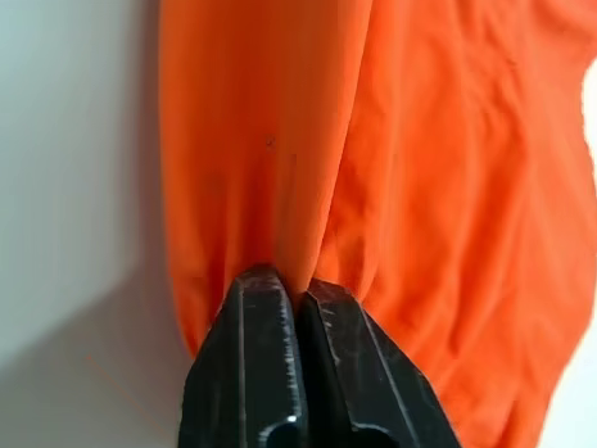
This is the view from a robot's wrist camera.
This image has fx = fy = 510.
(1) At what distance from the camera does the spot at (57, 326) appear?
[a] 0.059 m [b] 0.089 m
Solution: b
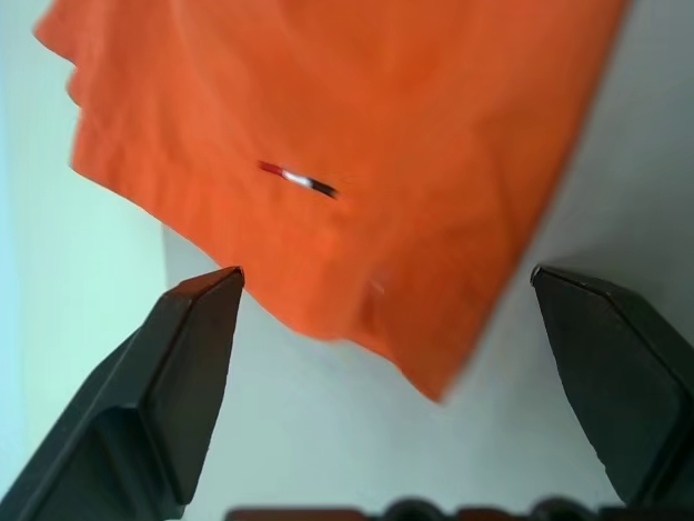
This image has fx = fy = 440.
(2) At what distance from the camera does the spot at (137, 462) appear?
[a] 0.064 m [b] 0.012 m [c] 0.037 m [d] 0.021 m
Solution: a
